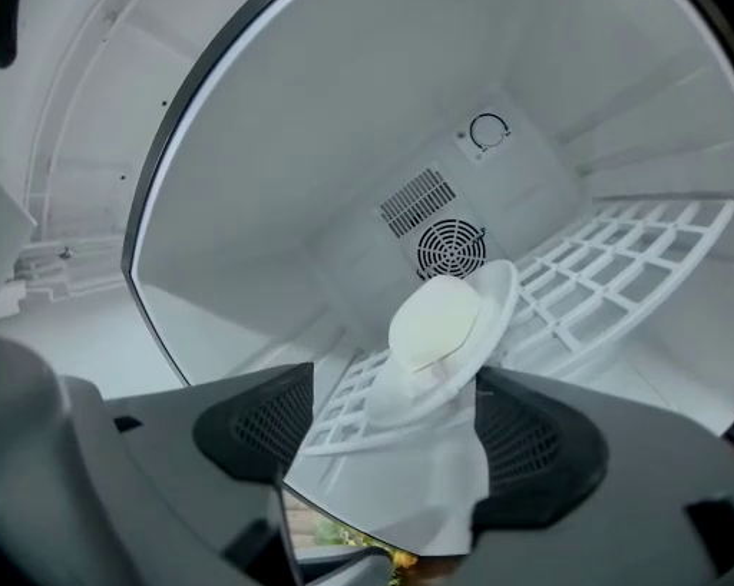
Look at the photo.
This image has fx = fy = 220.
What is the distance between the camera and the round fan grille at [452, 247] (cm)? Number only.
24
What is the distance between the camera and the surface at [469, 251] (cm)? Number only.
23
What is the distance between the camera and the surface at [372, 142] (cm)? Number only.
17
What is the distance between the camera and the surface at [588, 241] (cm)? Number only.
12
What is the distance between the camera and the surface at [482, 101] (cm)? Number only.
17
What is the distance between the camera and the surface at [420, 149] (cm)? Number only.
21
